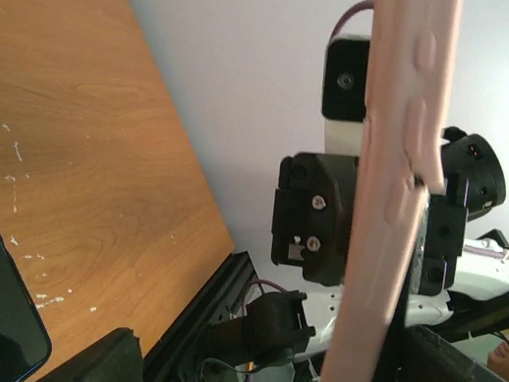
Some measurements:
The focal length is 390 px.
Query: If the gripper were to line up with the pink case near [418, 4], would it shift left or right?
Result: right
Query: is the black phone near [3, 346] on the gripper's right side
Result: No
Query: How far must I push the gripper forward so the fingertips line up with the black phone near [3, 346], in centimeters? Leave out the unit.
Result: 13.1
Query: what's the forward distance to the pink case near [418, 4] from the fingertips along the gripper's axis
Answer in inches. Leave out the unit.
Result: 0.3
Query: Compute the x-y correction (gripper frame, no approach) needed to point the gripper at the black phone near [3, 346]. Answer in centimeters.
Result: left by 18.9 / down by 12.9
